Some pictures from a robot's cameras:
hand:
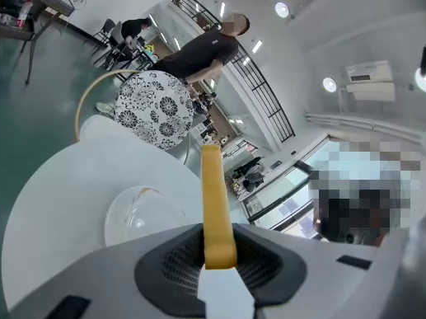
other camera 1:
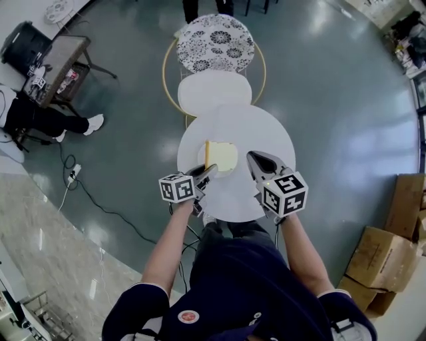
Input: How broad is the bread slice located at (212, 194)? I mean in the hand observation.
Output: To fit around the bread slice located at (212, 194), the fingers should spread 2.2 cm.
